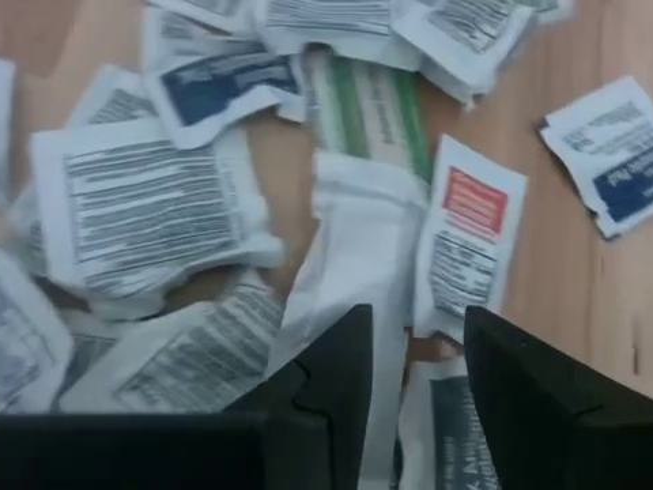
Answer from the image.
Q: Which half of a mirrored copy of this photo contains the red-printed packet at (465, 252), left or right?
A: left
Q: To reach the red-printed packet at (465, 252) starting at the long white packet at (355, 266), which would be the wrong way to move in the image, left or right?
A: left
